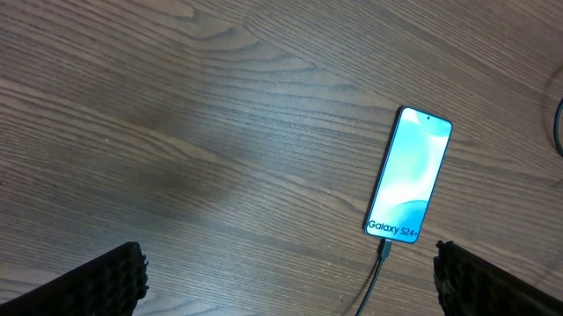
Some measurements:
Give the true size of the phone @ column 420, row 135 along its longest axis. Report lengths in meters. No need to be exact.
~0.15 m
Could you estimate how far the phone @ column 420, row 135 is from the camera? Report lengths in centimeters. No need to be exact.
~34 cm
